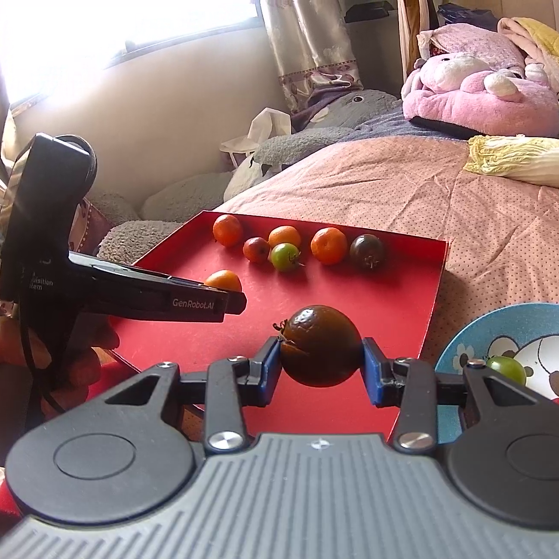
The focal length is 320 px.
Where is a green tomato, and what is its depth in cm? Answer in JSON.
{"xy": [284, 255], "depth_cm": 33.4}
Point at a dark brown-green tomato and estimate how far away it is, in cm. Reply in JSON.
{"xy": [323, 344], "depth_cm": 12.4}
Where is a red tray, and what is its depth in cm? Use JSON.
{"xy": [390, 303], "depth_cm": 29.1}
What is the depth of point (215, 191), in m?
1.138
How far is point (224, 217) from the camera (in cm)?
39.2
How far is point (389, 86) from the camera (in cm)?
185.2
